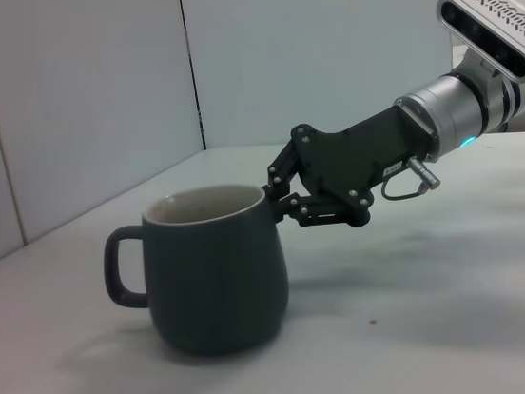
Across, is the cup at pixel (215, 298) bigger than 80 mm? yep
